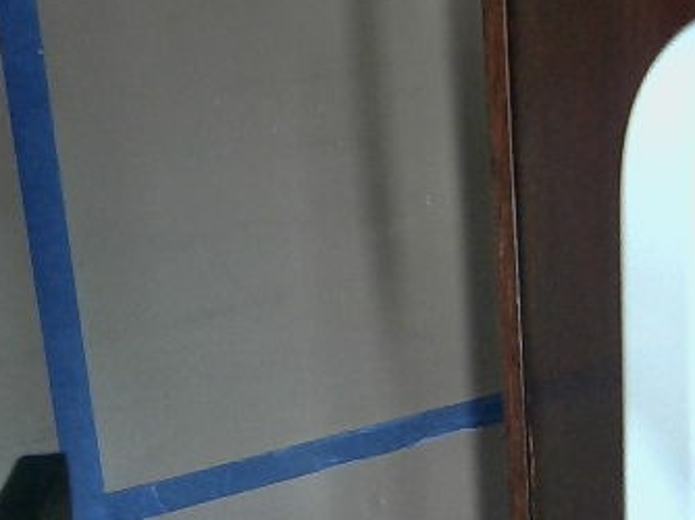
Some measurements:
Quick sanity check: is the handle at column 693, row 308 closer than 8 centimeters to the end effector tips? Yep.
